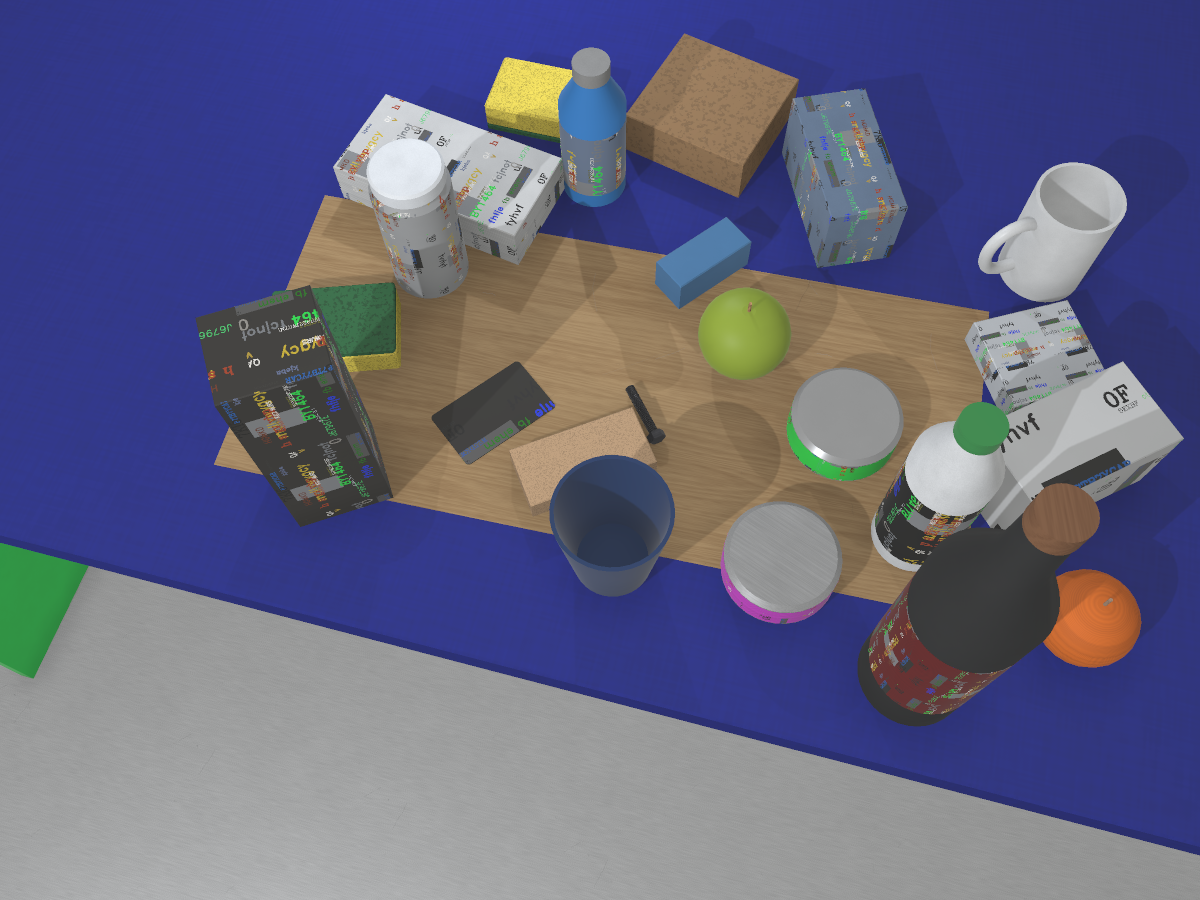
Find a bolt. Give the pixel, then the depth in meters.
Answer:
(645, 417), 0.862 meters

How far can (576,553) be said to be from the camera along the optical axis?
0.818m

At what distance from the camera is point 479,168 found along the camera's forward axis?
931 mm

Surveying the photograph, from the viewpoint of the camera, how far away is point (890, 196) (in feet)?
2.880

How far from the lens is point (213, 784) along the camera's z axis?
1.573 meters

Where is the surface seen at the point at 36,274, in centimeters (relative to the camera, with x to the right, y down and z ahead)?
(-48.4, -15.1, 94.1)

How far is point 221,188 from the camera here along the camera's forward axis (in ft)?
3.210

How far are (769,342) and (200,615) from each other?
1.175 m

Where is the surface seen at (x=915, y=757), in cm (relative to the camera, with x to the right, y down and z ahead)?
(21.8, 21.2, 75.7)

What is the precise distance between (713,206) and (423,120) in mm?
264

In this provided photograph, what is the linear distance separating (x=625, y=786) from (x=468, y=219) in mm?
948

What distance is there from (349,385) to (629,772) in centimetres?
98.2

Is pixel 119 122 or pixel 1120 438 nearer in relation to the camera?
pixel 1120 438

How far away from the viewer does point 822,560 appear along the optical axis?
78.2cm

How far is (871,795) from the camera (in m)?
1.553

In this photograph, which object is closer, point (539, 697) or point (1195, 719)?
point (1195, 719)

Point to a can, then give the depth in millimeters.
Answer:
(844, 424), 828 millimeters

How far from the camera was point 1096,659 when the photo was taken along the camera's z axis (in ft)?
2.436
